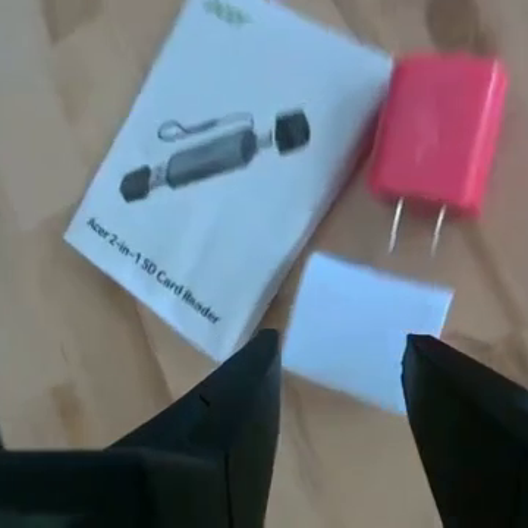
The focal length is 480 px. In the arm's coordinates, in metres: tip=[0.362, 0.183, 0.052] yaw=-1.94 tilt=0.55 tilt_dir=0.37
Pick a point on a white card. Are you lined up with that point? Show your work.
White card: at (363, 307)
Spot straight below the gripper: (380, 333)
Gap right in the picture ≈ -0.006 m
Gap up in the picture ≈ 0.007 m
Picture right, in the arm's axes = (cos(yaw), sin(yaw)) = (cos(-1.94), sin(-1.94)) = (-0.361, -0.933)
Picture up, in the arm's axes = (-sin(yaw), cos(yaw)) = (0.933, -0.361)
Move = gap right × picture right + gap up × picture up = -0.006 × (-0.361, -0.933) + 0.007 × (0.933, -0.361) = (0.009, 0.003) m
Target = tip + move = (0.362, 0.183) + (0.009, 0.003) = (0.371, 0.186) m
Length of the move = √(0.009² + 0.003²) = 0.009 m
Lined up (within 0.02 m)? 0.009 < 0.02, so yes
